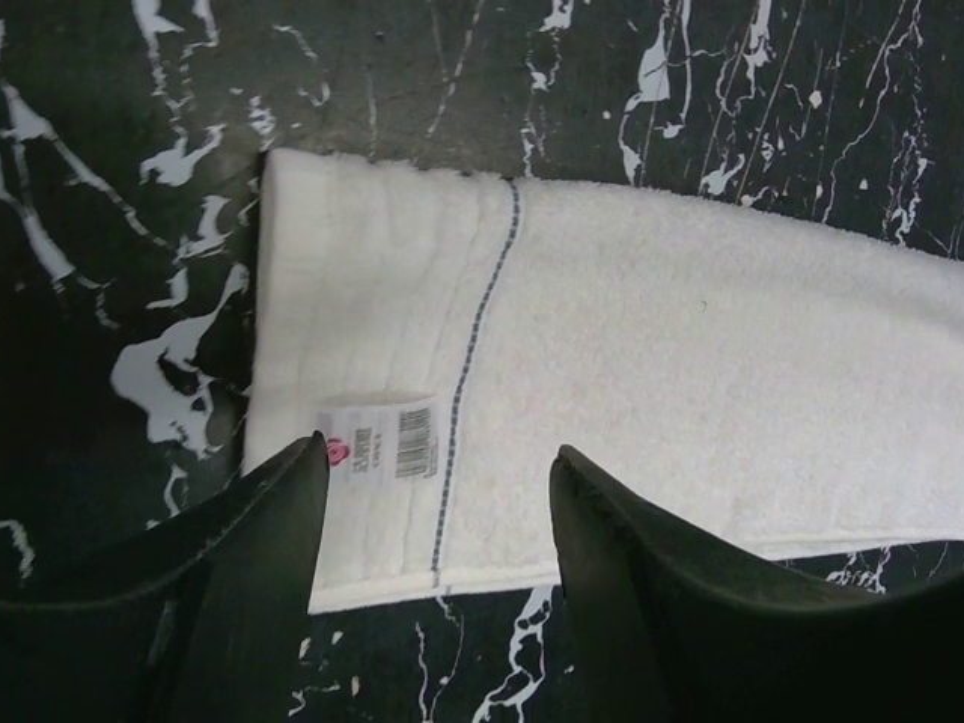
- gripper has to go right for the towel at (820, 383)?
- Yes
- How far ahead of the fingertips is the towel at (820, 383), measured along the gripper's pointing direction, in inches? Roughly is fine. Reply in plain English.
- In the gripper's forward direction, the gap from the tips to the towel at (820, 383) measures 4 in.
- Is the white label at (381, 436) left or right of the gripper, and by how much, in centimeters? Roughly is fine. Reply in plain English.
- The horizontal offset in the image from the tool tip to the white label at (381, 436) is 2 cm to the left.
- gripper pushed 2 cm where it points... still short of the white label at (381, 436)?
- Yes
